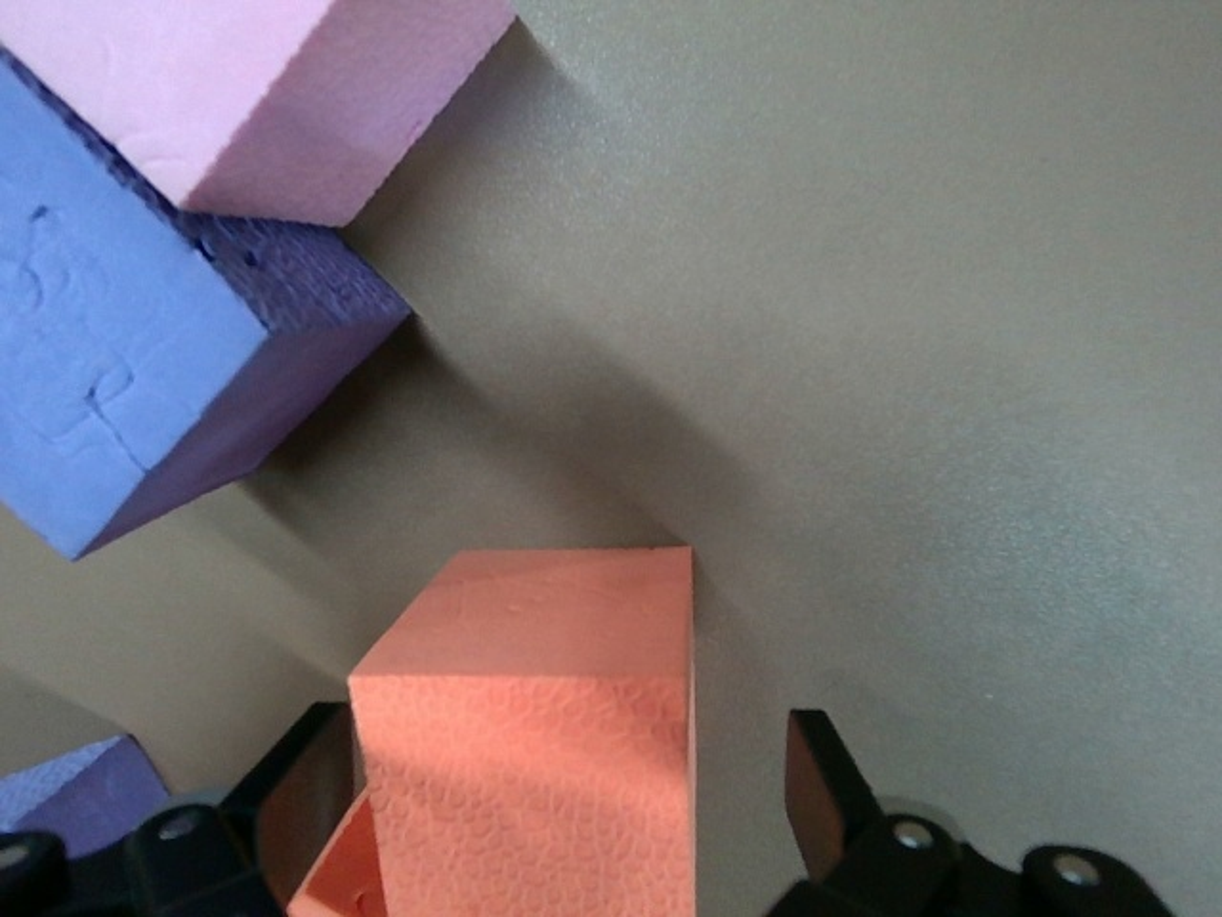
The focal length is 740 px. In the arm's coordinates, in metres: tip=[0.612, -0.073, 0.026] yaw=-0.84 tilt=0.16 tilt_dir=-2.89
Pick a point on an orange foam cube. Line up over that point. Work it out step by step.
Orange foam cube: pixel (537, 746)
Where the gripper would land: (570, 746)
Offset right in the picture ~ 0.000 m
Offset up in the picture ~ 0.021 m
Picture right, in the arm's axes = (cos(yaw), sin(yaw)) = (cos(-0.84), sin(-0.84)) = (0.667, -0.745)
Picture up, in the arm's axes = (-sin(yaw), cos(yaw)) = (0.745, 0.667)
Move = offset right * picture right + offset up * picture up = 0.000 * (0.667, -0.745) + 0.021 * (0.745, 0.667) = (0.016, 0.014) m
Goal = tip + move = (0.612, -0.073) + (0.016, 0.014) = (0.628, -0.059) m
Length of the move = sqrt(0.016**2 + 0.014**2) = 0.021 m
Already lined up (within 0.02 m)? 0.021 >= 0.02, so no
